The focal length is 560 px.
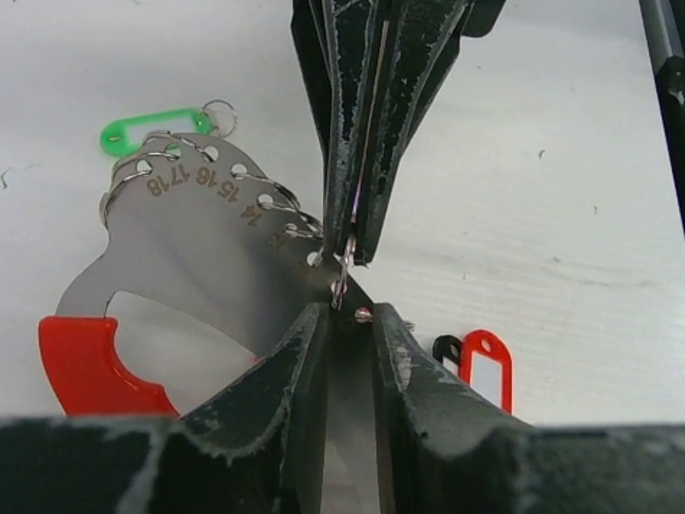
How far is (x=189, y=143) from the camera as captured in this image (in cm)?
14.2

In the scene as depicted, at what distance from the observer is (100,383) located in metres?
0.149

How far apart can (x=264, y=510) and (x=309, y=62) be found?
0.440 feet

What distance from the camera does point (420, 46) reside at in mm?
115

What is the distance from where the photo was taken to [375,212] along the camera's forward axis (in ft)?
0.426

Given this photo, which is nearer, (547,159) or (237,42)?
(547,159)

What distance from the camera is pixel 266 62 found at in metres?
0.294

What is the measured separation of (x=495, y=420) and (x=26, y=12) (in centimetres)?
32.6

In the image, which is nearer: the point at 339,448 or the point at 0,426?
the point at 0,426

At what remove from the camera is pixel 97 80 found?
27.5 centimetres

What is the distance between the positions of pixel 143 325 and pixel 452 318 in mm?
119

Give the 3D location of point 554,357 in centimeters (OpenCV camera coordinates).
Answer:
(8.5, 4.0, 22.2)

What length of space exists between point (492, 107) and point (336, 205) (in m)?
0.196

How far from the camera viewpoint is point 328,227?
13.3 cm

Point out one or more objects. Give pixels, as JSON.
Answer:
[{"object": "keyring", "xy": [176, 236]}]

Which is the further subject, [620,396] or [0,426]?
[620,396]

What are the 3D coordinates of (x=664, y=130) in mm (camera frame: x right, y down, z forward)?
(177, -69, 300)

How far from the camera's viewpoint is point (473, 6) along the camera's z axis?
15.7 centimetres
